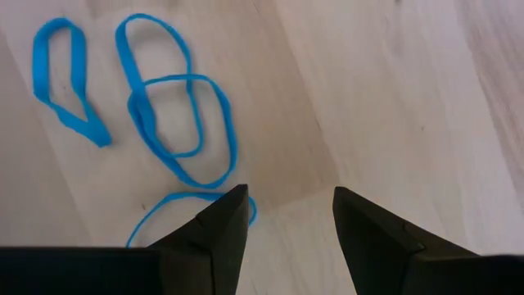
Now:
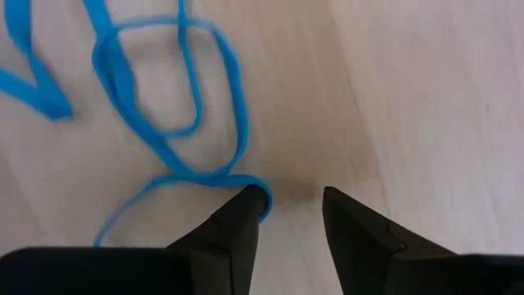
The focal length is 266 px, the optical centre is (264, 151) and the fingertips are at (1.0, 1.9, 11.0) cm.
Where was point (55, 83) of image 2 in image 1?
[100, 120]
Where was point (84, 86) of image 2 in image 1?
[121, 122]
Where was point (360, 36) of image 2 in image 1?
[320, 81]
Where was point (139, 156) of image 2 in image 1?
[158, 173]
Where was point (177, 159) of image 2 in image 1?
[185, 174]
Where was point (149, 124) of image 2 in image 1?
[165, 149]
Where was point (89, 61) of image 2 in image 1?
[125, 106]
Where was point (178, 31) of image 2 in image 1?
[187, 83]
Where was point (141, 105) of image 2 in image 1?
[160, 135]
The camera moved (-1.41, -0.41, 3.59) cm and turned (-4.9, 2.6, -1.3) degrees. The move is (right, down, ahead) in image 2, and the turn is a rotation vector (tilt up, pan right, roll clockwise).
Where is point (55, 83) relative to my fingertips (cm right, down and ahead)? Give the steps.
In image 1: (100, 120)
Lens distortion: small
With the camera's turn undone = (100, 120) rotated by (4.9, -2.6, 1.3) degrees = (81, 91)
Parallax in x = 81 - 55 = 26 px
Pixels from centre = 81 - 264 = -183 px
Depth = (focal length × move right - pixels from centre × move ahead) / parallax = (266 × (-1.41) - (-183) × 3.59) / 26 = (-375.06 - (-656.97)) / 26 = 281.91 / 26 = 10.8 cm
Right of the camera = (x - centre x) × depth / focal length = (55 - 264) × 10.8 / 266 = -8.5 cm
Down from the camera = (y - centre y) × depth / focal length = (83 - 151) × 10.8 / 266 = -2.8 cm
From the fingertips = (right, down, depth) - fingertips = (-8.5, -2.8, 10.8) - (1.0, 1.9, 11.0) = (-9.5, -4.7, -0.2) cm
Would closing now pinch that exact spot? no
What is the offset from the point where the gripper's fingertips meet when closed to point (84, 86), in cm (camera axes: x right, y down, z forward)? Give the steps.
In image 1: (121, 122)
Lens distortion: small
With the camera's turn undone = (121, 122) rotated by (4.9, -2.6, 1.3) degrees = (104, 94)
Parallax in x = 104 - 84 = 20 px
Pixels from centre = 104 - 264 = -160 px
Depth = (focal length × move right - pixels from centre × move ahead) / parallax = (266 × (-1.41) - (-160) × 3.59) / 20 = (-375.06 - (-574.4)) / 20 = 199.34 / 20 = 10.0 cm
Right of the camera = (x - centre x) × depth / focal length = (84 - 264) × 10.0 / 266 = -6.8 cm
Down from the camera = (y - centre y) × depth / focal length = (86 - 151) × 10.0 / 266 = -2.4 cm
From the fingertips = (right, down, depth) - fingertips = (-6.8, -2.4, 10.0) - (1.0, 1.9, 11.0) = (-7.8, -4.3, -1.0) cm
Would closing now pinch that exact spot? no
